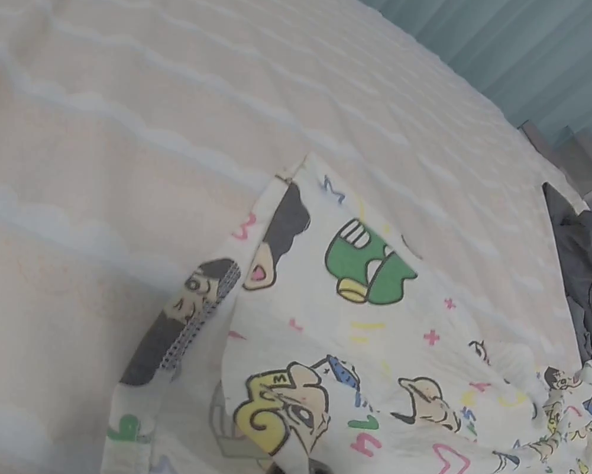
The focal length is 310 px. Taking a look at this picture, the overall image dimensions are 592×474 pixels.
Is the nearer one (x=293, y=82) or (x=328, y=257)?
(x=328, y=257)

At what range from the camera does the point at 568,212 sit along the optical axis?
1.661ft

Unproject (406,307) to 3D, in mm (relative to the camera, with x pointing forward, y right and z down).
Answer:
(154, 59, 36)

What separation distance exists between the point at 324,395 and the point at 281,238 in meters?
0.079

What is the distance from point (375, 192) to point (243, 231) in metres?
0.119

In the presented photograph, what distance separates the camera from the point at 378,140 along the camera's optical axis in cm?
28.1

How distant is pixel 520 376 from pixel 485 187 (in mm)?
281

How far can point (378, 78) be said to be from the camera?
0.395m

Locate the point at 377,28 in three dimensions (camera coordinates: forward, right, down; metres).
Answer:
(0.625, 0.176, -0.472)

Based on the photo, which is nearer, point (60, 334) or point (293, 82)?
point (60, 334)

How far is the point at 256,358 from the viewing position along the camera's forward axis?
0.107 m

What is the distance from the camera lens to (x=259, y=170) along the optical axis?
182mm

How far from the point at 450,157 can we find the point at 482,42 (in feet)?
3.601

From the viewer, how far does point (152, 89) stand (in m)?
0.182

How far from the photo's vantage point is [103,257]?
0.113 metres

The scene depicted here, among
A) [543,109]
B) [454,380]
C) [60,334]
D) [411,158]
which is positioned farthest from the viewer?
[543,109]

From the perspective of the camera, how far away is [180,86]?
7.71 inches

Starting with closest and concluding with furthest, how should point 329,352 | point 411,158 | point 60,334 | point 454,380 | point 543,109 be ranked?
point 60,334 → point 329,352 → point 454,380 → point 411,158 → point 543,109

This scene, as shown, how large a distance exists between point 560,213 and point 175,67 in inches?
27.02

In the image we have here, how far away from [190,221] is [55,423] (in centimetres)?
10.0

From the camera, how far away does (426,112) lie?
41.5 cm

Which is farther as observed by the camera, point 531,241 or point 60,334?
point 531,241

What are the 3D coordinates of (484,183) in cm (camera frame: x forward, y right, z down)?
(38.3, 25.4, -8.2)
